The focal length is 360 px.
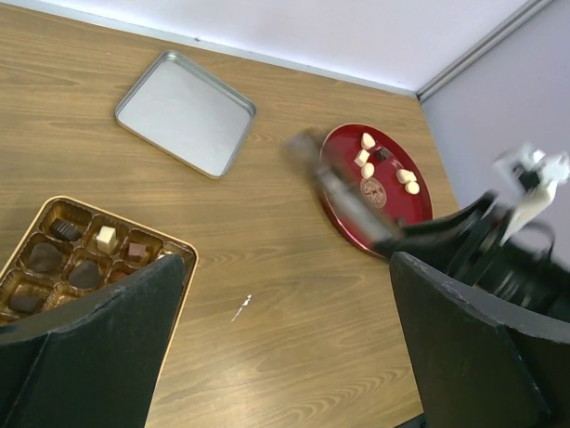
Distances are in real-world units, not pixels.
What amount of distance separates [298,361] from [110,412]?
48.2 cm

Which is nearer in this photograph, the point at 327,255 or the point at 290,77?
the point at 327,255

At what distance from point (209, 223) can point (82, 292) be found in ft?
0.644

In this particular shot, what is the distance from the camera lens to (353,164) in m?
0.752

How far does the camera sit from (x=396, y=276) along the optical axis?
0.141 meters

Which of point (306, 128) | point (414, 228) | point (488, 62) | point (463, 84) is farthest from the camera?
point (463, 84)

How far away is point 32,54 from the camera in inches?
20.07

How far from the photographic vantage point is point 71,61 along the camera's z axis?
536 mm

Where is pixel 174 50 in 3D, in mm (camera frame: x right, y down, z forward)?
(-190, -280, 622)

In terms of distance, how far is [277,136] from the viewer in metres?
0.683

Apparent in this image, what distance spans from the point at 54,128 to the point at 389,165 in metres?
0.632

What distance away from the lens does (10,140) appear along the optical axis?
1.493 ft

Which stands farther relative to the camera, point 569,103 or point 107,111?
point 569,103

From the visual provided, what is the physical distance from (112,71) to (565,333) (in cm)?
63.9

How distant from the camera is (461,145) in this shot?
0.952 meters

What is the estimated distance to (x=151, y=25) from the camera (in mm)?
641

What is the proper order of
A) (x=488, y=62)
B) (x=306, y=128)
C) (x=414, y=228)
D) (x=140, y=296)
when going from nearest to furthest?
(x=140, y=296), (x=414, y=228), (x=306, y=128), (x=488, y=62)

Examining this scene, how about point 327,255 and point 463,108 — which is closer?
point 327,255

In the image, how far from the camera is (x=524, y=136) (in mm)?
821

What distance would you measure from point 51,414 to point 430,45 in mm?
992

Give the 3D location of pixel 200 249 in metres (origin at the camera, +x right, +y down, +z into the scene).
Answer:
(-0.121, 0.051, 0.526)

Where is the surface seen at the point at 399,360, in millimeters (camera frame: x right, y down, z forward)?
(201, 258, 629)

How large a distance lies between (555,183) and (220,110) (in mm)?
512
